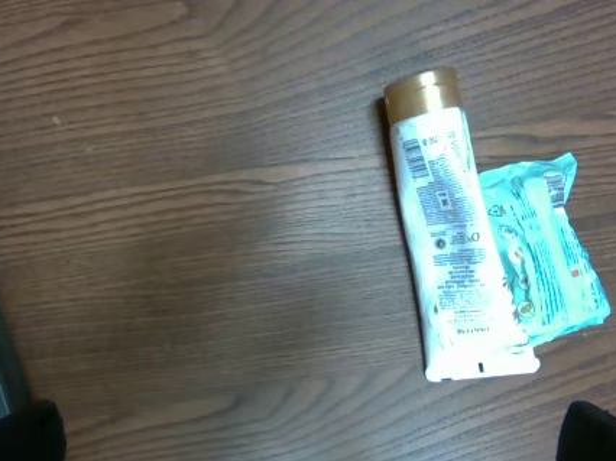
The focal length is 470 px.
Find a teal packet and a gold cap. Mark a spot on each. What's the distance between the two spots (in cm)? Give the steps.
Teal packet: pixel (553, 281), depth ≈ 31.8 cm
Gold cap: pixel (424, 93), depth ≈ 29.3 cm
Gap in the image plane ≈ 15.2 cm
Depth gap = 31.8 − 29.3 = 2.5 cm
Total distance = √(gap in the image plane² + depth gap²) = √(15.2² + 2.5²) = 15.4 cm
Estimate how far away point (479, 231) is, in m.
0.30
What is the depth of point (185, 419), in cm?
35.1
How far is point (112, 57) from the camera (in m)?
0.33
